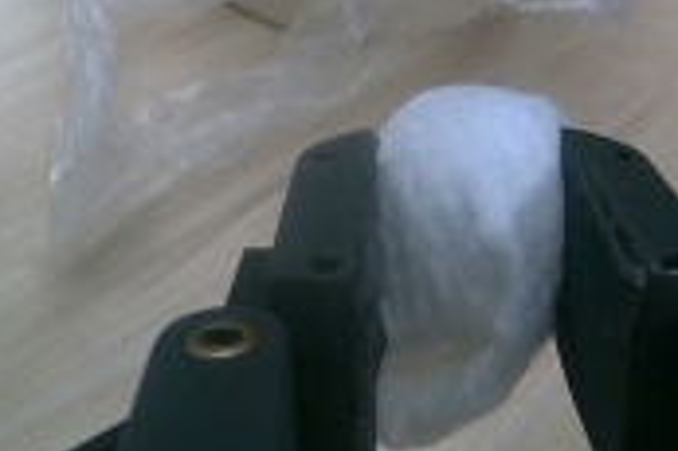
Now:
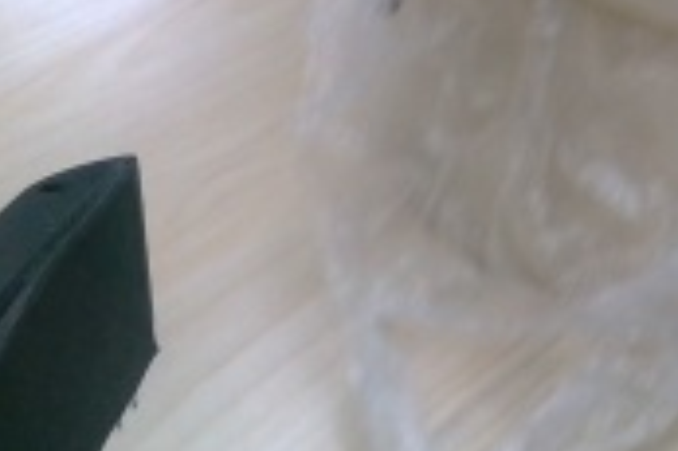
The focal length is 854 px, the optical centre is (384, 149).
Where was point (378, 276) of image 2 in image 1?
out of view
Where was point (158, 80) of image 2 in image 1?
out of view
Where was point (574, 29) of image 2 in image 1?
out of view
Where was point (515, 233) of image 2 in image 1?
out of view
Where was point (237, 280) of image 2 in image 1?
out of view
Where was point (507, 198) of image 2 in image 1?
out of view
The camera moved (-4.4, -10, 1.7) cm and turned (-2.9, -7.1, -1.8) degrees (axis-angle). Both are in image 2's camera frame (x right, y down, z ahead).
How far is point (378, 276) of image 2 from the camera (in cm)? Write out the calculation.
Match in image 1: out of view, so can't triangulate
Estimated depth ~ 23.3 cm
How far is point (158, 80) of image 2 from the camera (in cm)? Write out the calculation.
Match in image 1: out of view, so can't triangulate
Estimated depth ~ 31.4 cm
